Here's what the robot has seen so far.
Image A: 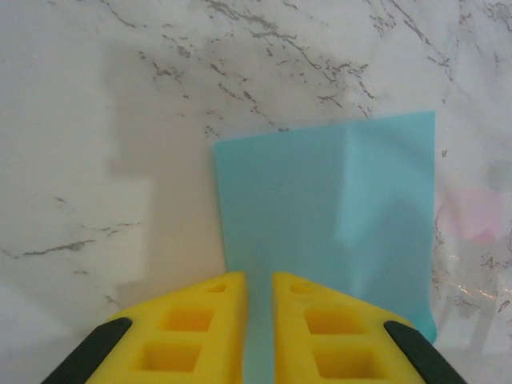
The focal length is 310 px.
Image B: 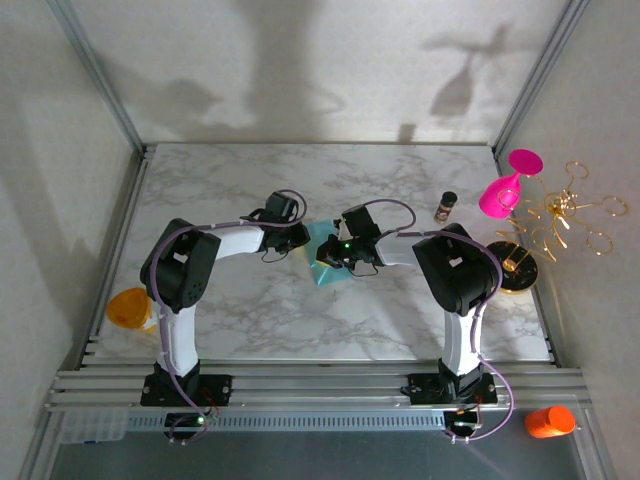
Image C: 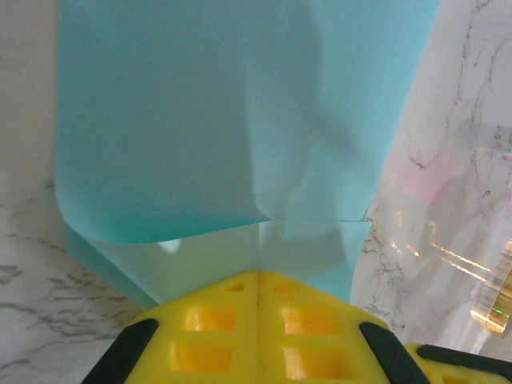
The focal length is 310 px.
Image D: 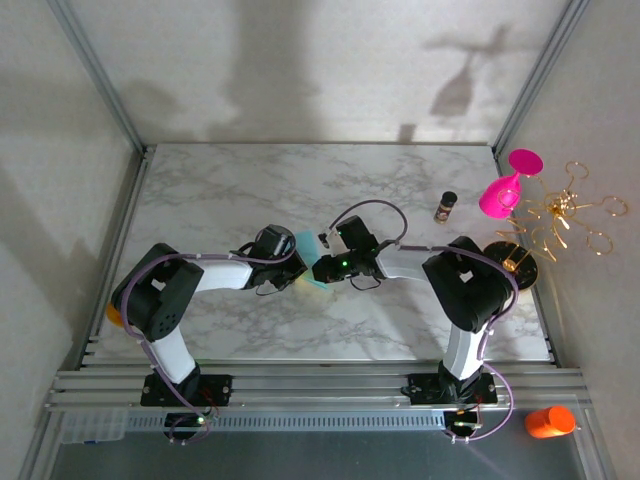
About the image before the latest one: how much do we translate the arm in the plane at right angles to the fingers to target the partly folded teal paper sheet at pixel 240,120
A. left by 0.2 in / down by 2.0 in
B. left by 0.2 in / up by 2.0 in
B.

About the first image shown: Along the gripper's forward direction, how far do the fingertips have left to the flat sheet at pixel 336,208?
0.9 in

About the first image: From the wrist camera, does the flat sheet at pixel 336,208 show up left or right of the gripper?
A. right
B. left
A.

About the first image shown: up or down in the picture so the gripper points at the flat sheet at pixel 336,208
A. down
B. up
B.

